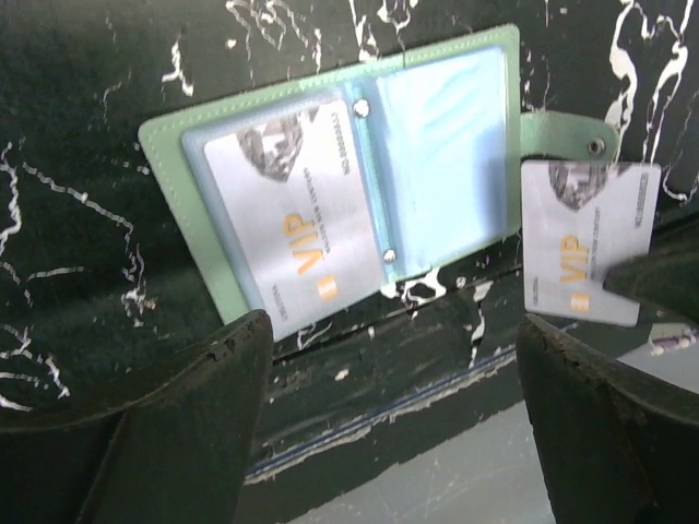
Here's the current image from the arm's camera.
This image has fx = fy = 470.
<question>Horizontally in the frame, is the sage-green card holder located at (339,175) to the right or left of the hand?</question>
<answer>left</answer>
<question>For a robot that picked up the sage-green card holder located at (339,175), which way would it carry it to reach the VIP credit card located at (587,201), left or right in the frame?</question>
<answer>right</answer>
